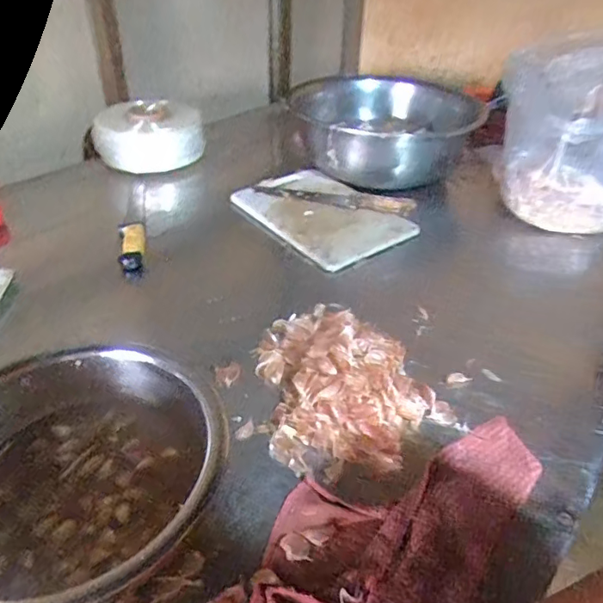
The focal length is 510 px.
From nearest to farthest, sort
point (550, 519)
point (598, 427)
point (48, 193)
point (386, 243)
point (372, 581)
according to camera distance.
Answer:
point (372, 581) < point (550, 519) < point (598, 427) < point (386, 243) < point (48, 193)

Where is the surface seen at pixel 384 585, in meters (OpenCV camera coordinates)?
(0.076, 0.261, 0.469)

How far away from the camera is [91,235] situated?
45.16 inches

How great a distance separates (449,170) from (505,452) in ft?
2.310

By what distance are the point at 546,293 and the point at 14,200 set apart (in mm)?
1087

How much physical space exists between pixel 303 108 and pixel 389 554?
3.846ft

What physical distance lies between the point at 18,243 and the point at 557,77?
3.731 ft

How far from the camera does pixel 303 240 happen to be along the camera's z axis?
37.50 inches

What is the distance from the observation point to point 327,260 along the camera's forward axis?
90.6 cm

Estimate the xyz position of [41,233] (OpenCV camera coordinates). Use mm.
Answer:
(-554, -145, 1089)

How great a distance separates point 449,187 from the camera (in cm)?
119.5

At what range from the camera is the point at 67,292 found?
44.15 inches

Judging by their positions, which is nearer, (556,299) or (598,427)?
(598,427)

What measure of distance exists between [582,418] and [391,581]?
13.58 inches

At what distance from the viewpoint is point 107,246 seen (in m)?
1.171

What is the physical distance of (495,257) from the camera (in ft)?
3.247

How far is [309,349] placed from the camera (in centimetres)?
68.1

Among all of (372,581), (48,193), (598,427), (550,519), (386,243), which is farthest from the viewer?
(48,193)

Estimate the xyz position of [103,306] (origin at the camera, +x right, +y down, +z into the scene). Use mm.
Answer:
(-446, 12, 1151)

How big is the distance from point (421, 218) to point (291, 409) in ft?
1.645

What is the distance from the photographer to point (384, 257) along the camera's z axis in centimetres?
95.4

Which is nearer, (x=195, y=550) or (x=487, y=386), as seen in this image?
(x=195, y=550)
